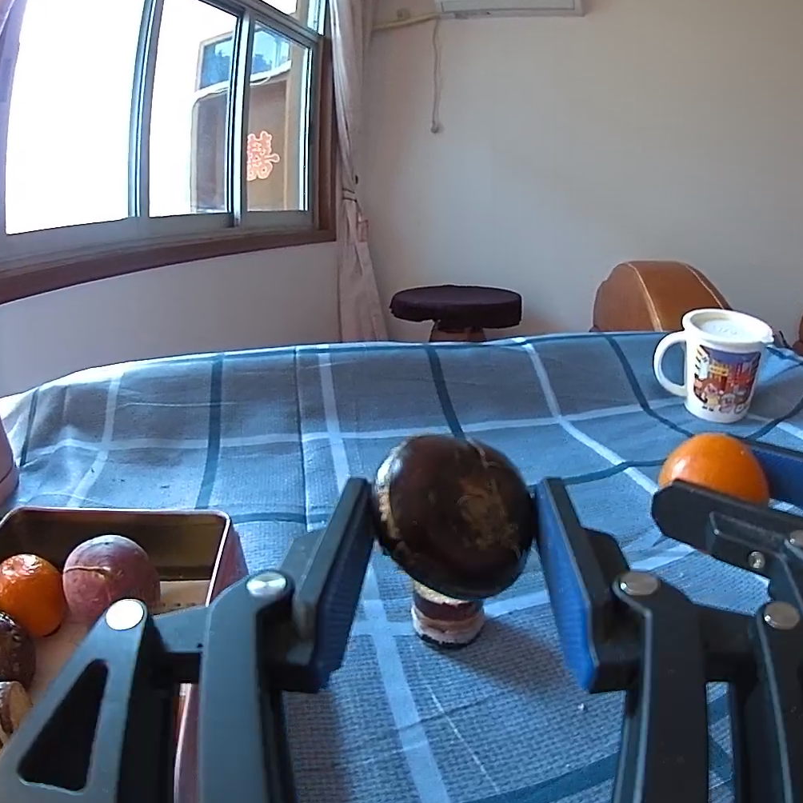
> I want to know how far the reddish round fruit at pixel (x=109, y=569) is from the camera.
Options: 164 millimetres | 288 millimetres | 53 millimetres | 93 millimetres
164 millimetres
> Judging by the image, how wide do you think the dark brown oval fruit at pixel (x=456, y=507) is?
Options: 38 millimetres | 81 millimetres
38 millimetres
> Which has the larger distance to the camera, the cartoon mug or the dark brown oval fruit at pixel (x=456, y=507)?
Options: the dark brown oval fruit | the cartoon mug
the cartoon mug
